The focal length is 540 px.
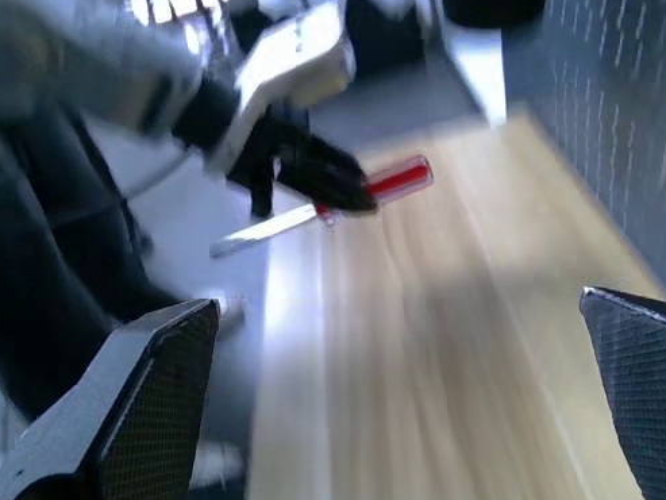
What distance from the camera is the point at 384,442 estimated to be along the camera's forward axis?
327mm

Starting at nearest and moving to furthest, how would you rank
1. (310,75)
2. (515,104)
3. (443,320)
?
(310,75) → (443,320) → (515,104)

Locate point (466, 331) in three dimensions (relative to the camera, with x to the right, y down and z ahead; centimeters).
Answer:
(9.6, 5.9, 37.8)

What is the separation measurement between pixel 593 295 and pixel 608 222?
36.6 cm

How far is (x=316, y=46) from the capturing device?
30.2cm

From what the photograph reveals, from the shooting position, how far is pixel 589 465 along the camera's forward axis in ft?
0.91

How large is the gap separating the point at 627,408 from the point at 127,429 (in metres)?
0.08

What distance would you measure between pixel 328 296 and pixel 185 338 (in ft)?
1.21

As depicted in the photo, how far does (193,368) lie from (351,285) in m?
0.37

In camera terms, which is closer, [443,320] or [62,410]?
[62,410]

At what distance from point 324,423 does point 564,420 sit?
0.494ft

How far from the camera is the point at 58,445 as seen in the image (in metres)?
0.06

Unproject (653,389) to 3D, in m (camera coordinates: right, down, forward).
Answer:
(0.048, 0.021, 0.077)

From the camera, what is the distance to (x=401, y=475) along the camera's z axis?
1.005 ft

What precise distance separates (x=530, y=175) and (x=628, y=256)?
0.14 m

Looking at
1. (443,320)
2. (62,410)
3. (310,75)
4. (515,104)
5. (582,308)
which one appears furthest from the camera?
(515,104)

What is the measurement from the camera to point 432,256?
454mm

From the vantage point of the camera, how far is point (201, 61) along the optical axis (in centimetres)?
31.8

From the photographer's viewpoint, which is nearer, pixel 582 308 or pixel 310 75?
pixel 582 308

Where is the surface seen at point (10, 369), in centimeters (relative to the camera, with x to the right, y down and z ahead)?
(-49.4, 18.3, 81.7)

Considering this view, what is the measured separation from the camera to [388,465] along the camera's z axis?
0.31m

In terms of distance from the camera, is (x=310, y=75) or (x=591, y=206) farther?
(x=591, y=206)

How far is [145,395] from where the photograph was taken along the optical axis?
6.9cm
